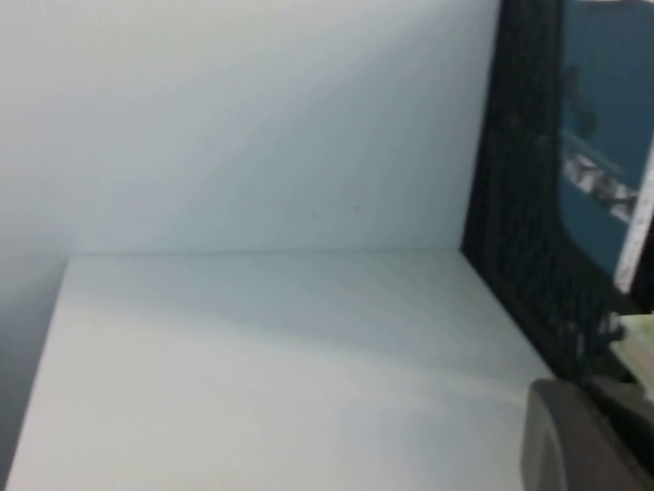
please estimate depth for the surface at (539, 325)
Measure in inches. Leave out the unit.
21.3
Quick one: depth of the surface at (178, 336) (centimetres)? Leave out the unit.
51.3
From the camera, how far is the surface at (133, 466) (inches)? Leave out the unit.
15.5
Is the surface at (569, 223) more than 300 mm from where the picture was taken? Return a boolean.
true
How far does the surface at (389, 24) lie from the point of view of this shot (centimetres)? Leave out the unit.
55.9
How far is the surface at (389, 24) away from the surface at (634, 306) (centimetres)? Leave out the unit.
29.9
